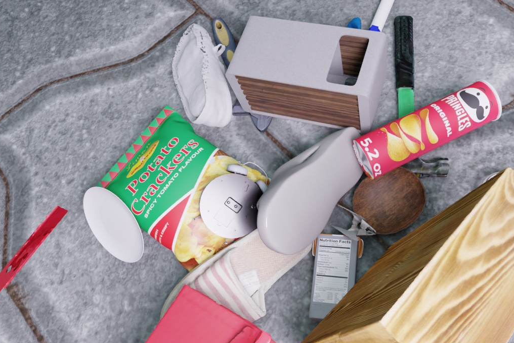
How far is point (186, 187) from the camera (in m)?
0.699
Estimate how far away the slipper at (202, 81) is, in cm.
83.2
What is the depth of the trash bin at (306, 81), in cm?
75.7
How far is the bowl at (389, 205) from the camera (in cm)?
72.7
